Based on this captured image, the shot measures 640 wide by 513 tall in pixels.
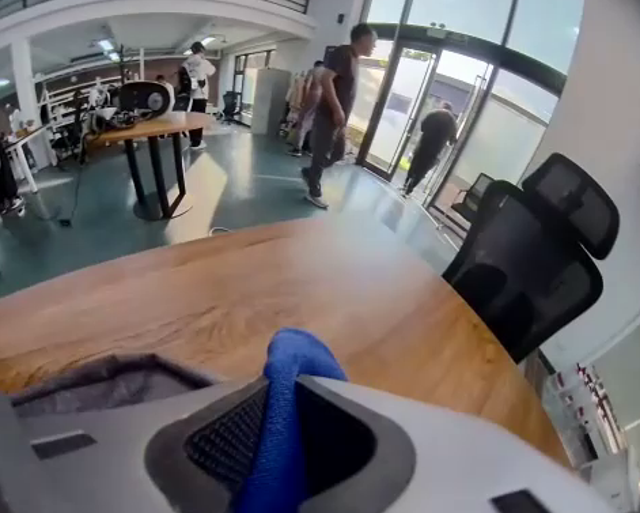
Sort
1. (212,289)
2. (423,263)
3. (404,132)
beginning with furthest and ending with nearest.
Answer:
(404,132), (423,263), (212,289)

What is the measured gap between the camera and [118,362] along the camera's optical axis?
9.0 centimetres

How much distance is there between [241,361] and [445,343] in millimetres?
320

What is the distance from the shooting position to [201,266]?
0.27 m

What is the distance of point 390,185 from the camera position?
12.488 ft

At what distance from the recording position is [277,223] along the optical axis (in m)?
0.40

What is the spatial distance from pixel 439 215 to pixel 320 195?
2.12 m

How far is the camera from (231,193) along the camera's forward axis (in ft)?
6.72

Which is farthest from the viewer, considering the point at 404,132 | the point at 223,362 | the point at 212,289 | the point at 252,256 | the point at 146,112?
the point at 404,132

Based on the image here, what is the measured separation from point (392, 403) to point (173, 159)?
3411 millimetres

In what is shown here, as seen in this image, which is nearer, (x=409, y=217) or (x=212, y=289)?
(x=212, y=289)

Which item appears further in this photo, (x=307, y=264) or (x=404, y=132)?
(x=404, y=132)

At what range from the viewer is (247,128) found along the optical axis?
4719 mm

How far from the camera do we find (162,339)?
6.96 inches

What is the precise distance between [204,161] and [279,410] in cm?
332.2

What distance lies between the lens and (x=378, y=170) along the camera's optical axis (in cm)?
394.4

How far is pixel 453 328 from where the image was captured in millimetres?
341

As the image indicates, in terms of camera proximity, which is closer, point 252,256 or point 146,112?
point 252,256

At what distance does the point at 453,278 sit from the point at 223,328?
767mm

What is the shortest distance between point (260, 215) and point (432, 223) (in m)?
2.63

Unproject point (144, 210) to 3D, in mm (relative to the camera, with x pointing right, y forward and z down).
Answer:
(-1587, 1462, -472)

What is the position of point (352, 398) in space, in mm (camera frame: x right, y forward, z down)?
(15, 74, 57)

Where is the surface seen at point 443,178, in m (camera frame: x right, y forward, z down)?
(2.005, 3.084, -1.250)
